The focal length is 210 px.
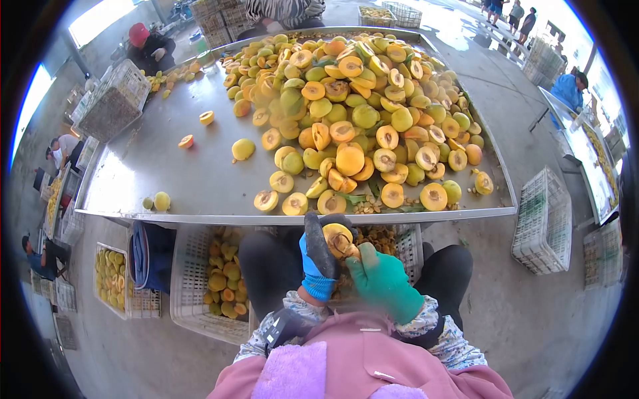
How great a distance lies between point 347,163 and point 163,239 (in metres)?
0.70

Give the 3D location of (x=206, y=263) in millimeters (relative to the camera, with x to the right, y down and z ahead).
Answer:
(-501, 267, 743)

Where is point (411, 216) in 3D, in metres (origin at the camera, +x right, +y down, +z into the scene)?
(0.194, 0.036, 0.428)

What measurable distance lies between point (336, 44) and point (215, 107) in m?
0.57

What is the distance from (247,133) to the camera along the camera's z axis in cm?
63.5

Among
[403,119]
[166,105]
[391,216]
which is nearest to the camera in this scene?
[391,216]

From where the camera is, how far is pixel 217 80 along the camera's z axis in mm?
823

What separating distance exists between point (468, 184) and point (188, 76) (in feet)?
4.63

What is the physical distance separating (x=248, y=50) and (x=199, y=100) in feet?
1.07

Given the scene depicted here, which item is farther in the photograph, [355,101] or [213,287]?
[213,287]

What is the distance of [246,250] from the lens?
0.43m

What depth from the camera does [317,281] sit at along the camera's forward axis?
1.011ft

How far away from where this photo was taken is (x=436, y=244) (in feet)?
2.64

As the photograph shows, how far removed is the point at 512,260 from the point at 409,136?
0.94 m

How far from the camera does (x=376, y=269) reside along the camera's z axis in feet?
0.98

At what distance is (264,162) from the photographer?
22.50 inches

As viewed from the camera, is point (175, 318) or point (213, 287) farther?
point (213, 287)

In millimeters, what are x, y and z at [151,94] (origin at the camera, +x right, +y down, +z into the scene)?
(-1162, -711, 859)

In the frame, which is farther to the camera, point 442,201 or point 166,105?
point 166,105

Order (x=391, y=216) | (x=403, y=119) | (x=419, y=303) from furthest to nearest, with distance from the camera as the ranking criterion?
(x=403, y=119) > (x=391, y=216) > (x=419, y=303)

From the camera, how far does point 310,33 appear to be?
865mm

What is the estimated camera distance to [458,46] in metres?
1.54

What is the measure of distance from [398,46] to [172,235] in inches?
40.30
